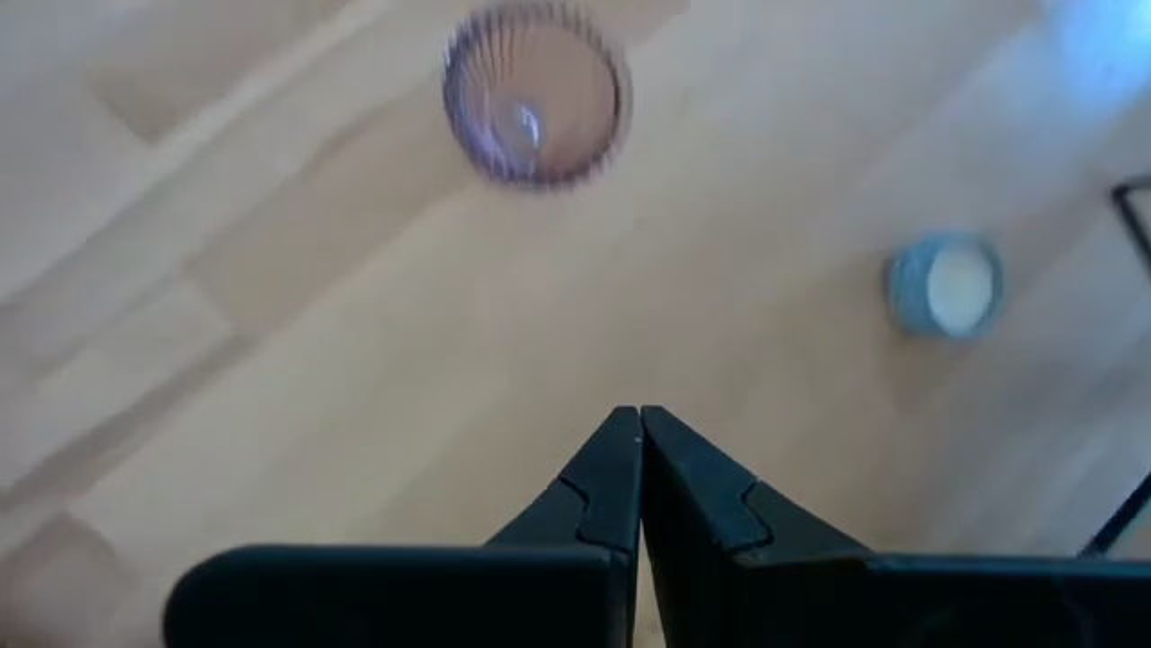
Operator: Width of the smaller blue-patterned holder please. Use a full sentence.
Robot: The smaller blue-patterned holder measures 6.8 cm across.
